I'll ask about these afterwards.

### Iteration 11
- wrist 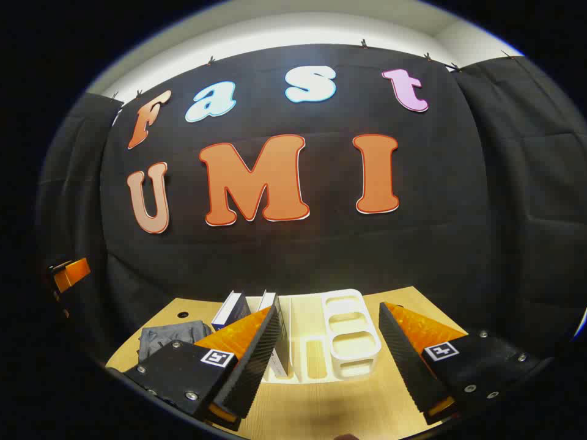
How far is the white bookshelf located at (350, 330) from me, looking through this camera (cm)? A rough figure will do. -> 34 cm
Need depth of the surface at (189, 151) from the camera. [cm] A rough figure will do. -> 59 cm

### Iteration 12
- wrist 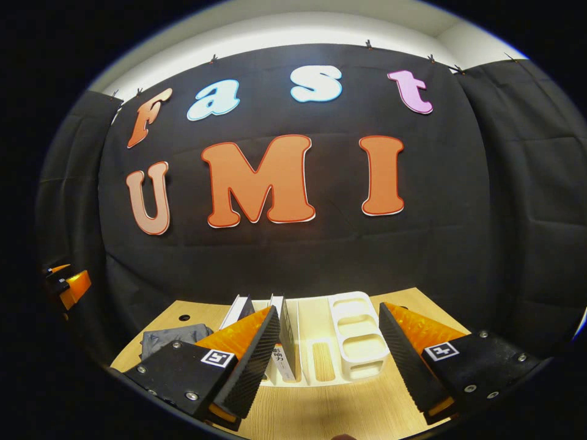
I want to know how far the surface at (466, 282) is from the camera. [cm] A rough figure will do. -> 61 cm

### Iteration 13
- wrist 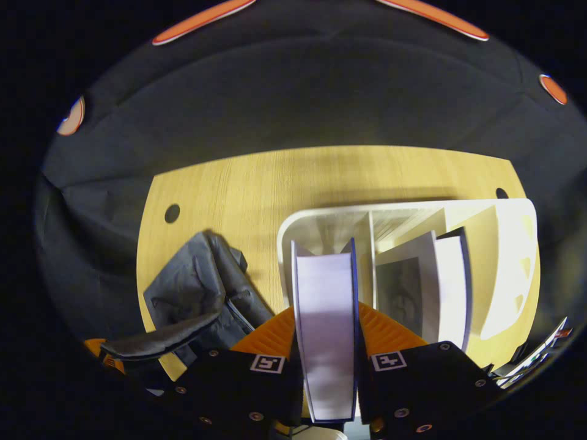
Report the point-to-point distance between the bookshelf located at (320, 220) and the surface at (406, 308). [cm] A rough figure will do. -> 13 cm
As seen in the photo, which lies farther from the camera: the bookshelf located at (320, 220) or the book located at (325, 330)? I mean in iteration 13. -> The bookshelf

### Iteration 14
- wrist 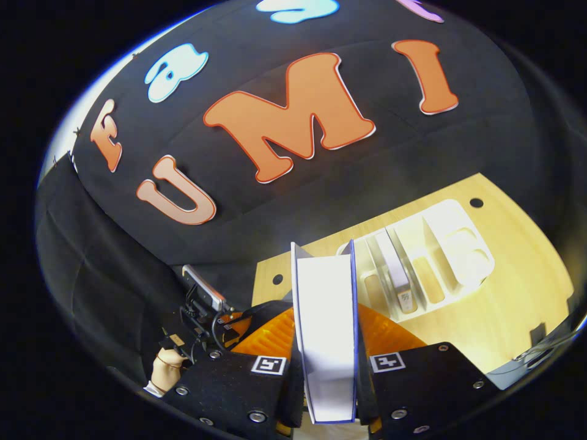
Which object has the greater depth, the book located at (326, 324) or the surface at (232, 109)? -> The surface at (232, 109)
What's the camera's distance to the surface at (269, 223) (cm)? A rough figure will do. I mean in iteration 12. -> 61 cm
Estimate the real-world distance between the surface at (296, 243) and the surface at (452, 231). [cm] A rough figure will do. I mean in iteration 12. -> 61 cm
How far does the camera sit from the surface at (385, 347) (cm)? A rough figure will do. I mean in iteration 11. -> 37 cm
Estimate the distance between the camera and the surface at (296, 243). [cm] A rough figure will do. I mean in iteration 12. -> 62 cm
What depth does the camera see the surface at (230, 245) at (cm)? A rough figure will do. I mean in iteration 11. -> 66 cm
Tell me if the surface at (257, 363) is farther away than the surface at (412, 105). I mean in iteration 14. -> No
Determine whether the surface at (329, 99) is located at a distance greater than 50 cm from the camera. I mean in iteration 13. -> No
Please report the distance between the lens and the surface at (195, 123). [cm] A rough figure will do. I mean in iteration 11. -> 57 cm
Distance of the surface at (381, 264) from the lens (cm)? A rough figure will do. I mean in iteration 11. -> 64 cm
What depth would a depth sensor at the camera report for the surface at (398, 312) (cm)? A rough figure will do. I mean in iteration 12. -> 11 cm
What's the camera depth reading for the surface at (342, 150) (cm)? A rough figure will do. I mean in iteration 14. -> 47 cm
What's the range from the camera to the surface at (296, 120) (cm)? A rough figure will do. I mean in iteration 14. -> 40 cm
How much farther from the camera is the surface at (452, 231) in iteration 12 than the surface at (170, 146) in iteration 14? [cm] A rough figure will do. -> 13 cm
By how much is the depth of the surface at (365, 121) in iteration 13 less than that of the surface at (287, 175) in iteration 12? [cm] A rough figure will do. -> 28 cm
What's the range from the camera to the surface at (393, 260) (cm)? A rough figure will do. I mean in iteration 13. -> 18 cm
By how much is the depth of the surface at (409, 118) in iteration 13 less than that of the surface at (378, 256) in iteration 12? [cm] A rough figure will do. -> 37 cm
